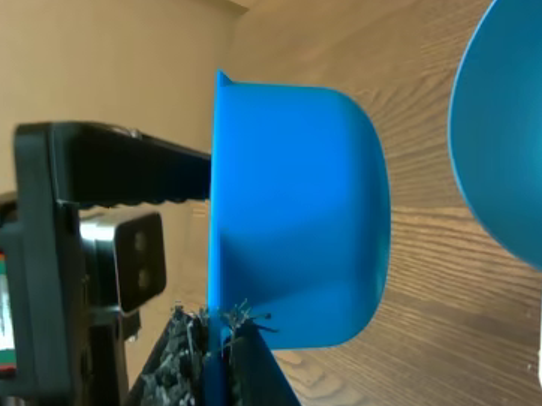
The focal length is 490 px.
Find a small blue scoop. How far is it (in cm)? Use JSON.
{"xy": [297, 219], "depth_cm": 10.7}
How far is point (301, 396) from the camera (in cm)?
48.8
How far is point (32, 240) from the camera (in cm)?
11.9
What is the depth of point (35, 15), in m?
0.835
